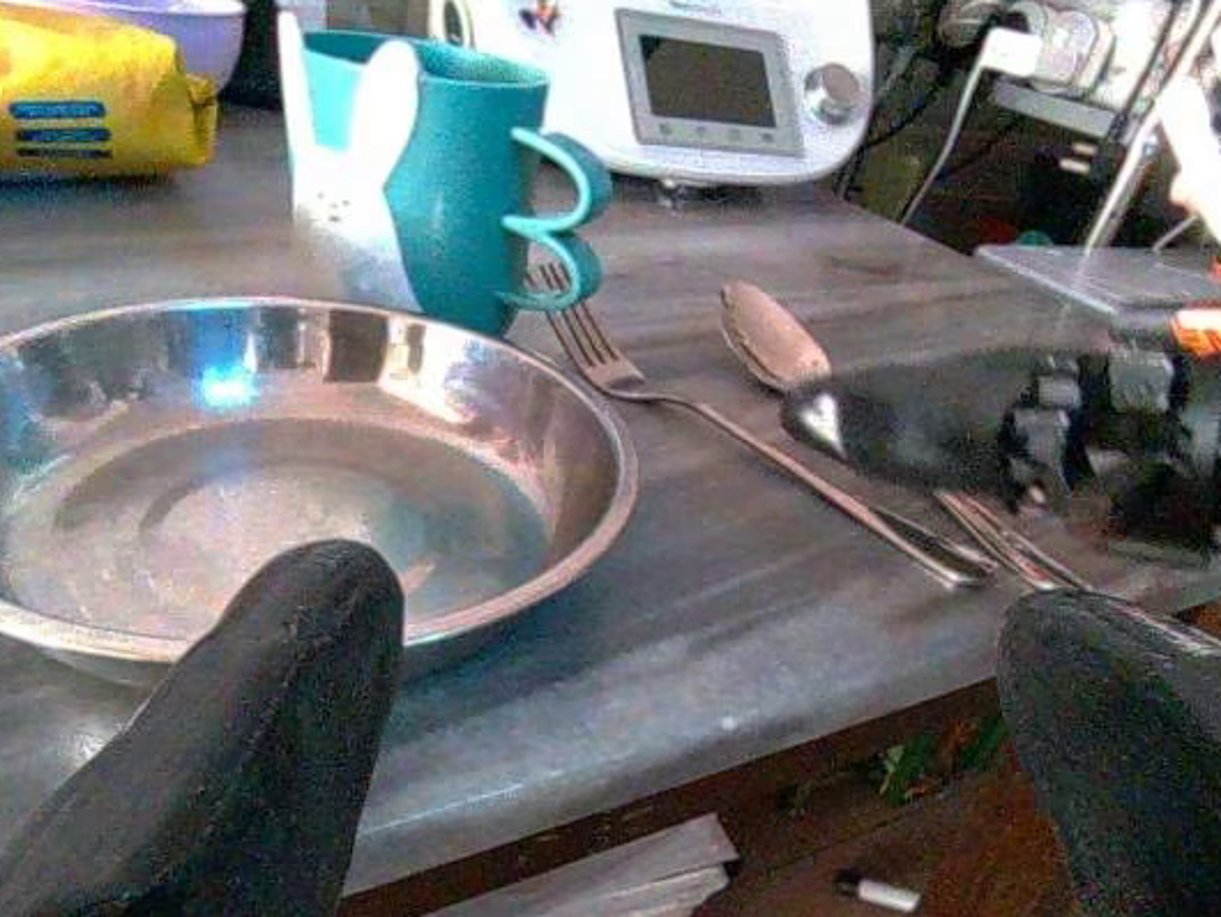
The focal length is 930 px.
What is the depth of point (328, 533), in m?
0.225
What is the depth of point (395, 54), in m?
0.248
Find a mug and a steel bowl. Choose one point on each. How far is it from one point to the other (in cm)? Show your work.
Mug: pixel (415, 146), depth ~ 25.9 cm
Steel bowl: pixel (104, 468), depth ~ 22.2 cm
Offset in the image plane ~ 11.5 cm
Depth offset = 25.9 - 22.2 = 3.7 cm
Straight-line distance = sqrt(offset in the image plane**2 + depth offset**2) = sqrt(11.5**2 + 3.7**2) = 12.1 cm
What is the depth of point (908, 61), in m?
0.808
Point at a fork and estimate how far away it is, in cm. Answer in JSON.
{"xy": [607, 367], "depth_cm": 33.3}
